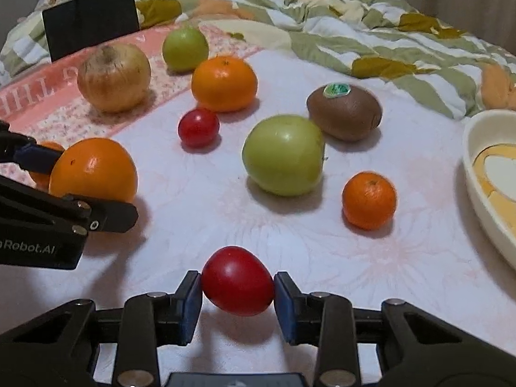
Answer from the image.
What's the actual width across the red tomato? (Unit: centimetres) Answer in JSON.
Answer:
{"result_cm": 3.1}
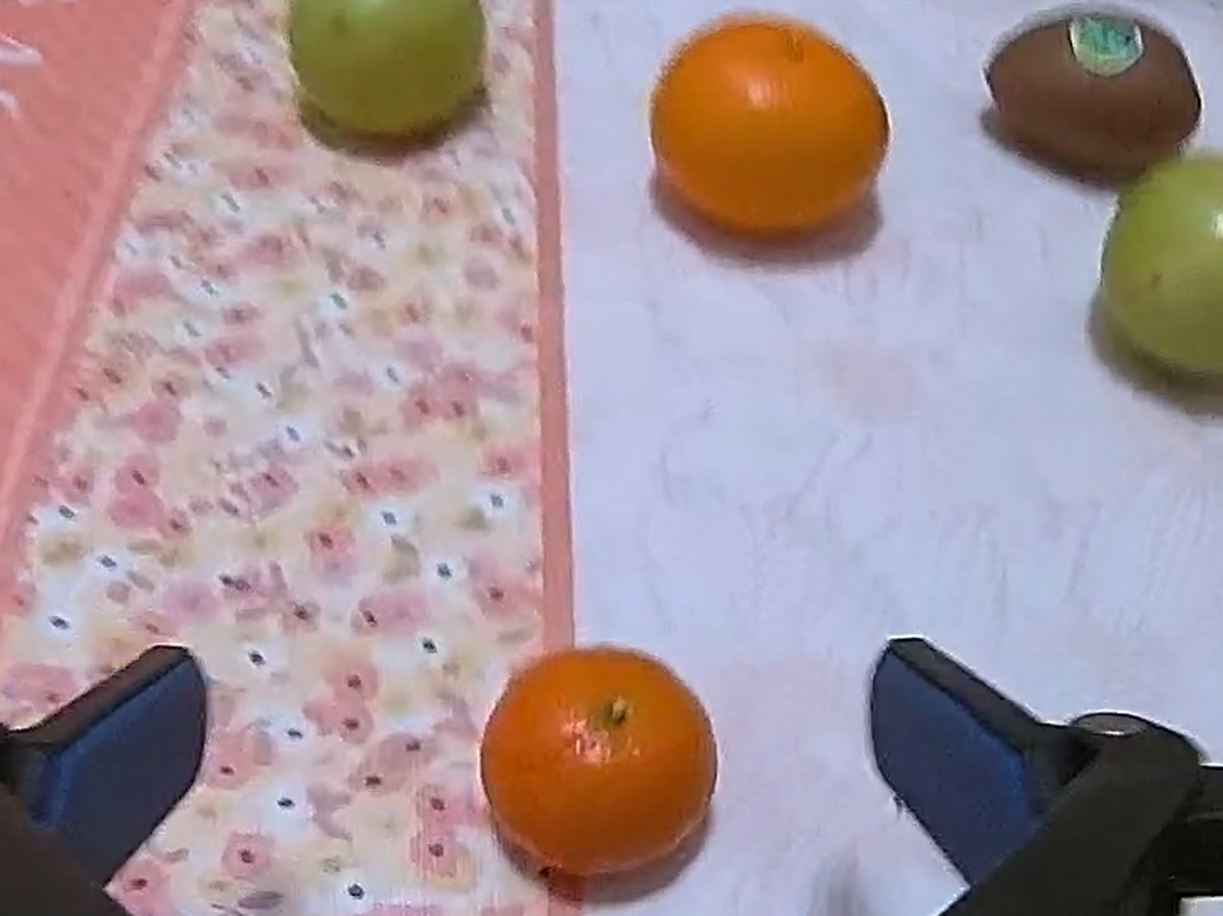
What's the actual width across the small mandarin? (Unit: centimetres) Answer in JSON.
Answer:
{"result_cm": 3.7}
